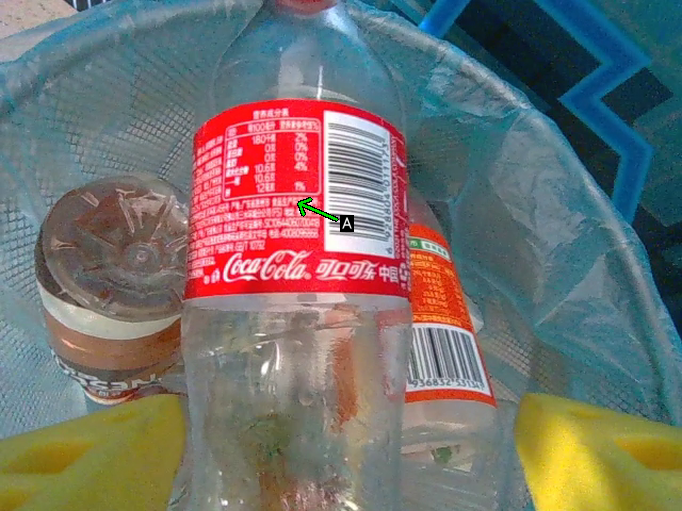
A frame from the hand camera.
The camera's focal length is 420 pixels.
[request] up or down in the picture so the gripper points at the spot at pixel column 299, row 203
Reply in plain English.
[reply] Shift up.
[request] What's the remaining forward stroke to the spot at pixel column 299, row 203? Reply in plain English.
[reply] 1.9 cm in the pointing direction.
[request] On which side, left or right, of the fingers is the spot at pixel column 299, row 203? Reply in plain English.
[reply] It's left for the spot at pixel column 299, row 203.
